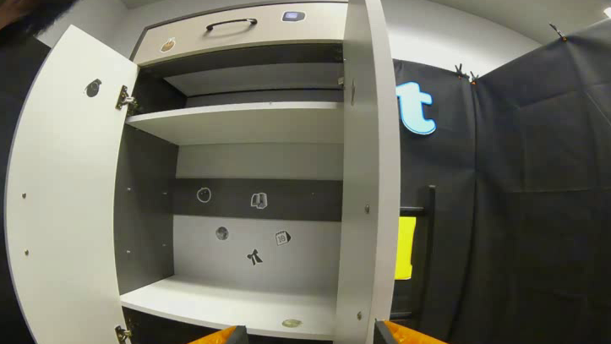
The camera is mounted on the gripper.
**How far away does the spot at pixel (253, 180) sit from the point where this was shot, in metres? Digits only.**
0.74

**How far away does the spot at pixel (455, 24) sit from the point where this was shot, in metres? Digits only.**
1.31

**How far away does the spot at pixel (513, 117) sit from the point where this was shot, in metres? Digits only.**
0.83

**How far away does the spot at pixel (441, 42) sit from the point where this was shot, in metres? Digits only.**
1.23

